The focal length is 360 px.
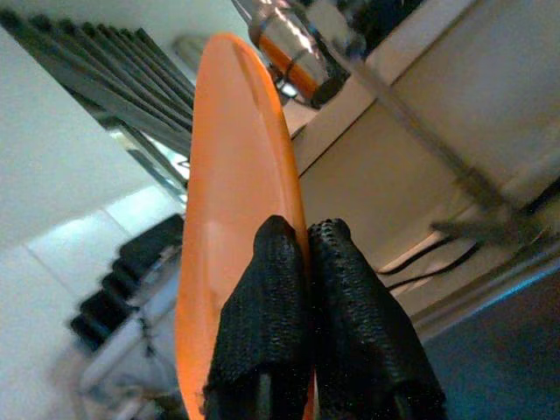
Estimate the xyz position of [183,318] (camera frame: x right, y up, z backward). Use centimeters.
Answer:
(-6.9, -8.3, -25.0)

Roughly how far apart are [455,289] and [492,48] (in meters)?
0.23

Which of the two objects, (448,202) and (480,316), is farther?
(448,202)

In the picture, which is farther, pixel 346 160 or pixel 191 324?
pixel 346 160

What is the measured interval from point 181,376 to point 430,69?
0.35m

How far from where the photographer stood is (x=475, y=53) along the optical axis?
0.33 meters

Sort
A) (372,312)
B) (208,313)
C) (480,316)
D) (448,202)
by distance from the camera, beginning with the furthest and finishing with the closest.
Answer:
(448,202)
(480,316)
(208,313)
(372,312)

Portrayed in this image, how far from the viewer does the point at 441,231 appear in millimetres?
313

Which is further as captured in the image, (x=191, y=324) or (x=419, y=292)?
(x=419, y=292)

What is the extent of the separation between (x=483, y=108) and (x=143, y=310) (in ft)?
1.81

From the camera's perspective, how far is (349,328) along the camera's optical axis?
60 millimetres

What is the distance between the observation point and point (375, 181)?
39.0 cm

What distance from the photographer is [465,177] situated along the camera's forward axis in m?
0.32

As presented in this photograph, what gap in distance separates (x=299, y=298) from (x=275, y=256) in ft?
0.04

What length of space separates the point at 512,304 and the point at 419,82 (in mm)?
222

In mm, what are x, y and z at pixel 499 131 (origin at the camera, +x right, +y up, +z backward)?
(218, 72, -341)

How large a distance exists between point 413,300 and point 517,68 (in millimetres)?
255

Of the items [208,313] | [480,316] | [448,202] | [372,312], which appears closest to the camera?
[372,312]

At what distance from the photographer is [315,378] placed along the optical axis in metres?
0.06

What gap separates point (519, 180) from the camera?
0.35m

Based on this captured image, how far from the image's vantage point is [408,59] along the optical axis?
0.33 metres

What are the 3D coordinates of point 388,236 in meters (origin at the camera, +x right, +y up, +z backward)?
(0.128, -0.037, -0.405)

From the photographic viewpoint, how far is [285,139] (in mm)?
96
